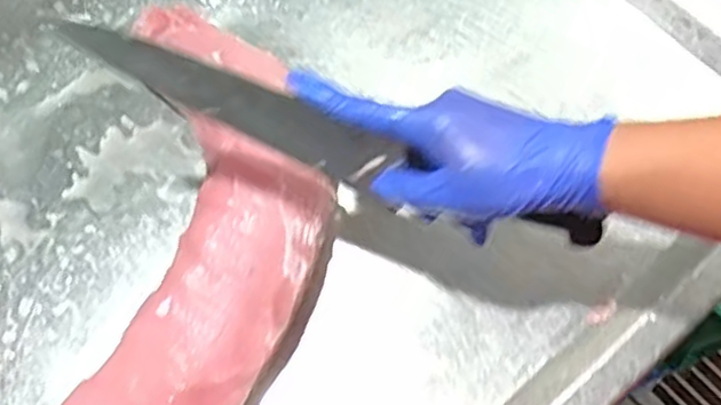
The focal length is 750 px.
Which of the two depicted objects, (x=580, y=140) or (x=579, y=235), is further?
(x=579, y=235)

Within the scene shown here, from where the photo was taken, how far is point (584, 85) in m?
0.643

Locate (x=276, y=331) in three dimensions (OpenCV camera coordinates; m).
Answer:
(-0.058, 0.089, 0.521)

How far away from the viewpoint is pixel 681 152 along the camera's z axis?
39.7 centimetres

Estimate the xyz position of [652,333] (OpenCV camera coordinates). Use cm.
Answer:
(20.6, 9.2, 52.9)

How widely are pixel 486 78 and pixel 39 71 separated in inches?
15.59

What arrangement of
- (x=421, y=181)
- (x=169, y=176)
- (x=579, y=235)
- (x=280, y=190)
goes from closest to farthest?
(x=421, y=181) → (x=579, y=235) → (x=280, y=190) → (x=169, y=176)

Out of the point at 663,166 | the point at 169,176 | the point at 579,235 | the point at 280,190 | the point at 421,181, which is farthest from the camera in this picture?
the point at 169,176

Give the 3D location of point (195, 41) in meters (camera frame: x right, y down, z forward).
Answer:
(-0.136, -0.132, 0.618)

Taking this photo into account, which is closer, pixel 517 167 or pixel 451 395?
pixel 517 167

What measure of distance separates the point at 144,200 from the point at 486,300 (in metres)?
0.286

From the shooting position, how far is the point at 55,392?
0.556 metres

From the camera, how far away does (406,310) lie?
0.585 meters

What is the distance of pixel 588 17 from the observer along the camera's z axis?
0.667 metres

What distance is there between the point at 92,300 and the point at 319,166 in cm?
23.3

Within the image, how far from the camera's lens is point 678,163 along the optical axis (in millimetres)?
394

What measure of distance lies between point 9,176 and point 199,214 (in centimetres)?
19.8

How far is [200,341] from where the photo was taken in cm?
51.2

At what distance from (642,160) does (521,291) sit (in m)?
0.201

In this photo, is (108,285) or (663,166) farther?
(108,285)

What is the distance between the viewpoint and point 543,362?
551 mm

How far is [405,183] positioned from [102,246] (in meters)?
0.280

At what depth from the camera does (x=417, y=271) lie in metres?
0.584
